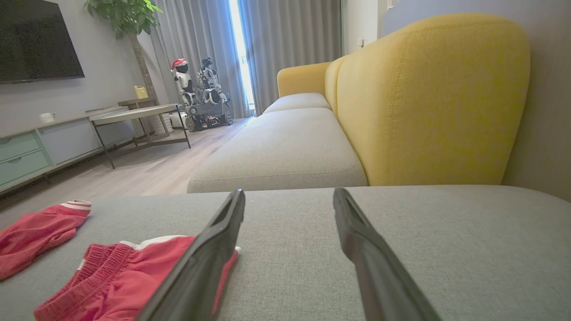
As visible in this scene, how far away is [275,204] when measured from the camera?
39.9 centimetres

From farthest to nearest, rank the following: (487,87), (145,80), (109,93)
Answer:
1. (145,80)
2. (109,93)
3. (487,87)

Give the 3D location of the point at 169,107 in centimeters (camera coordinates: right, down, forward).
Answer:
(-115.4, -70.4, 215.6)

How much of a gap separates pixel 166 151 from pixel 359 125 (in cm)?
227.3

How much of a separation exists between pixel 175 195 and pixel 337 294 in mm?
427

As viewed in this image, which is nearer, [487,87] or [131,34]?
[487,87]

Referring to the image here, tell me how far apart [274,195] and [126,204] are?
34.5cm

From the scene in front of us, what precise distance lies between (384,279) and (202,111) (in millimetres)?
3638

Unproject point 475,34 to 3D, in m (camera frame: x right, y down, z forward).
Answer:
(0.371, -0.282, 0.409)

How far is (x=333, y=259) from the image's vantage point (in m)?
0.26

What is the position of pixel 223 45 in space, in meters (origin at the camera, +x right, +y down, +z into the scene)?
(-0.984, -2.092, 3.413)

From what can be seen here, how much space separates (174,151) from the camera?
2320 mm

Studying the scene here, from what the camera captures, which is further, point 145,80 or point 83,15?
point 145,80

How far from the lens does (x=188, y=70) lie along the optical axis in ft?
11.74

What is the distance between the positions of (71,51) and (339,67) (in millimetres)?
2728

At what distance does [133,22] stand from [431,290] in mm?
3936

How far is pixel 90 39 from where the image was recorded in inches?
94.56

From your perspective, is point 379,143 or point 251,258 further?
point 379,143

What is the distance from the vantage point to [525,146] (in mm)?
458

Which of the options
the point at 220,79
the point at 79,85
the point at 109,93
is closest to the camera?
the point at 79,85

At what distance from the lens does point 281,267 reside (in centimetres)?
26.0

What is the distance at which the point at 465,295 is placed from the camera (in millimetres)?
204

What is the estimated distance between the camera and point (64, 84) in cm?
212.7
